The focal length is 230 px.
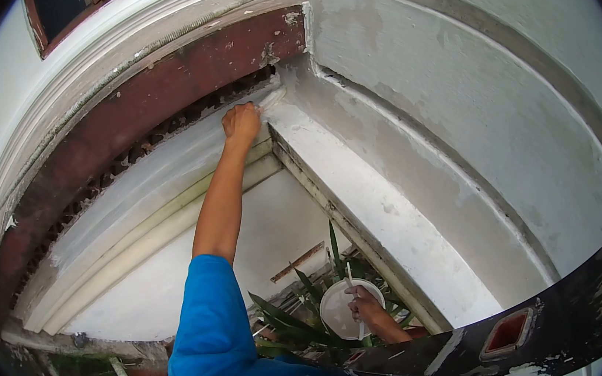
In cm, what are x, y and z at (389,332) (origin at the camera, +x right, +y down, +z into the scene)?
(16.7, 27.3, 33.9)

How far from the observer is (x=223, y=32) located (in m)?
0.260

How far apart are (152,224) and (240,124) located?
0.451 metres

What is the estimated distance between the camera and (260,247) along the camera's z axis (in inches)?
54.71

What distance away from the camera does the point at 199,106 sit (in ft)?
1.642

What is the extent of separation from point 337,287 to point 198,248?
43.4 cm

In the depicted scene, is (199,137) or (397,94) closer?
(397,94)

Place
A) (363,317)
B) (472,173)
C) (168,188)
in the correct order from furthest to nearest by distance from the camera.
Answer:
(168,188) > (363,317) > (472,173)

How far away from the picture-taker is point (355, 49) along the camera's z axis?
30.3 cm

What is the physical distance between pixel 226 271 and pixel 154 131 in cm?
39.8

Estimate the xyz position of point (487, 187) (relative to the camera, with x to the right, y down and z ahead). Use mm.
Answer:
(283, -2, 256)

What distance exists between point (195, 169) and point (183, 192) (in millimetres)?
83

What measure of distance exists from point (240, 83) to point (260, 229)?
87.7cm

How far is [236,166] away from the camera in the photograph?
412 mm

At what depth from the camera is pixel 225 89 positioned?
51.7 cm

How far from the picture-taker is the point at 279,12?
0.923ft

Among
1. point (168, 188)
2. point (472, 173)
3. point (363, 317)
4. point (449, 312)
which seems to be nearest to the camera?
point (472, 173)

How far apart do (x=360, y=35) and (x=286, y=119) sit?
33.7cm

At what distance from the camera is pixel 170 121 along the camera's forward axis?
482 mm

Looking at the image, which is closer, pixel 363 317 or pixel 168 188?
pixel 363 317

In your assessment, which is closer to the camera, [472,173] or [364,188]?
[472,173]

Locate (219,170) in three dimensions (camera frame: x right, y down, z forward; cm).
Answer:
(-15.2, -3.4, 40.4)

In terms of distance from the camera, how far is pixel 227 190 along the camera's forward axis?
0.380 metres
